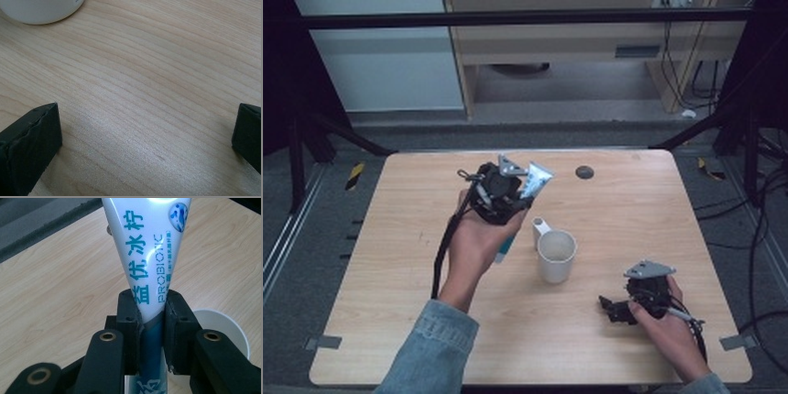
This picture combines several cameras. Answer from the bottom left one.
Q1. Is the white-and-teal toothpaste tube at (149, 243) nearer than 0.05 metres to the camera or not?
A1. No.

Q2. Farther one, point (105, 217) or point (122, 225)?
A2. Point (105, 217) is further.

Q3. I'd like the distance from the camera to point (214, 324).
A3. The camera is 0.225 metres from point (214, 324).

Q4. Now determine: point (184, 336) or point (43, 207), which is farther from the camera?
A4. Point (43, 207) is farther.

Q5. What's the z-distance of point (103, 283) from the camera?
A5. Approximately 0.355 metres.

